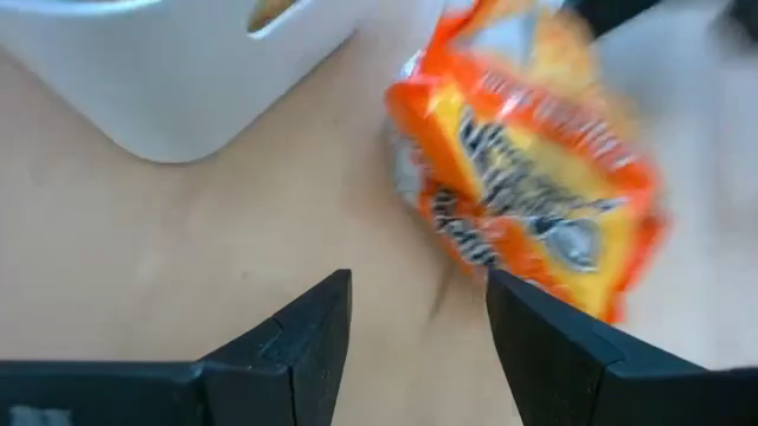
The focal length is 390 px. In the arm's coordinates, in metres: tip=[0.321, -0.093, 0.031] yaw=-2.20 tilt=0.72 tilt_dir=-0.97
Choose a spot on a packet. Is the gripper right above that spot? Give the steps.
Packet: pixel (527, 178)
Spot straight below the gripper: (378, 299)
Error right in the image ≈ 0.045 m
Error up in the image ≈ 0.040 m
Image right, in the arm's axes = (cos(yaw), sin(yaw)) = (cos(-2.20), sin(-2.20)) = (-0.589, -0.808)
Image up, in the arm's axes = (-sin(yaw), cos(yaw)) = (0.808, -0.589)
Move = error right × image right + error up × image up = 0.045 × (-0.589, -0.808) + 0.040 × (0.808, -0.589) = (0.006, -0.060) m
New position = tip + move = (0.321, -0.093) + (0.006, -0.060) = (0.327, -0.153) m
Length of the move = √(0.006² + (-0.060)²) = 0.060 m
Lined up (within 0.02 m)? 0.060 ≥ 0.02, so no
